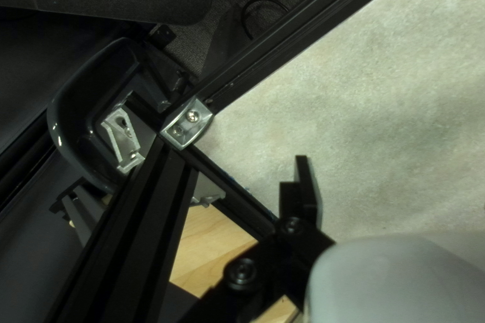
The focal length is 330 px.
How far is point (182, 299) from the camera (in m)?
0.385
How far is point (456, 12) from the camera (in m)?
0.191
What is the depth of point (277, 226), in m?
0.106
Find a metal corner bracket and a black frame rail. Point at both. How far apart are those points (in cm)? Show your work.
Metal corner bracket: at (186, 122), depth ≈ 22.6 cm
Black frame rail: at (260, 50), depth ≈ 20.6 cm
Difference in the image plane ≈ 6.7 cm
Depth difference = 22.6 - 20.6 = 2.0 cm
Total distance = sqrt(difference in the image plane^2 + depth difference^2) = sqrt(6.7^2 + 2.0^2) = 7.0 cm
